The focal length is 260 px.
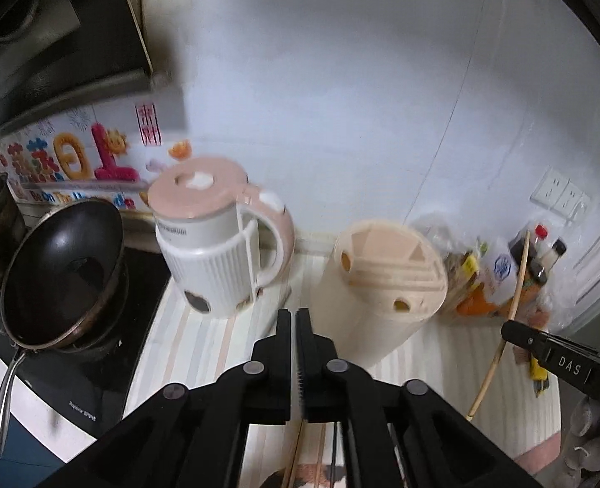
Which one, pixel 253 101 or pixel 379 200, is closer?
pixel 253 101

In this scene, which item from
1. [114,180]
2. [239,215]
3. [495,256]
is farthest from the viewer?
[114,180]

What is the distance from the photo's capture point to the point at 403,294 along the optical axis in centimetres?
25.1

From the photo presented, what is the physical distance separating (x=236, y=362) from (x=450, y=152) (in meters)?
0.48

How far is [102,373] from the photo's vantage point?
0.989 feet

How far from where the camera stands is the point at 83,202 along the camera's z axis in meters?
0.37

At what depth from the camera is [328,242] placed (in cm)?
51.5

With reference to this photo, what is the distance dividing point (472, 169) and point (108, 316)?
65.0 cm

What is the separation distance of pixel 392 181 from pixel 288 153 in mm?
178

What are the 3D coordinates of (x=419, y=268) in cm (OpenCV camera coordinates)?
(14.1, 2.8, 27.7)

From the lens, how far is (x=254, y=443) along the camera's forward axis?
0.29 metres

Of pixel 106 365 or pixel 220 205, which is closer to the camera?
pixel 220 205

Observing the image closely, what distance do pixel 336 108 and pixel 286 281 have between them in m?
0.32

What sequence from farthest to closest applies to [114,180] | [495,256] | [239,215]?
[114,180]
[495,256]
[239,215]

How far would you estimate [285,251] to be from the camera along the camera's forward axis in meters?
0.33

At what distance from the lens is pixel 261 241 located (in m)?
0.52

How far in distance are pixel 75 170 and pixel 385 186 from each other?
0.67 meters

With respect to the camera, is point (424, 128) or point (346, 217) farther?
point (346, 217)

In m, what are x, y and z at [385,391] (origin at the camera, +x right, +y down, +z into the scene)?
(0.029, 0.048, 0.071)

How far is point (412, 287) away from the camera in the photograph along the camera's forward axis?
0.848ft

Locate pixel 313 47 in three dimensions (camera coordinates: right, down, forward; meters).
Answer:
(0.020, -0.246, 0.252)

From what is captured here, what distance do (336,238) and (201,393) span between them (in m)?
0.46

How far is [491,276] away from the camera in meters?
0.38
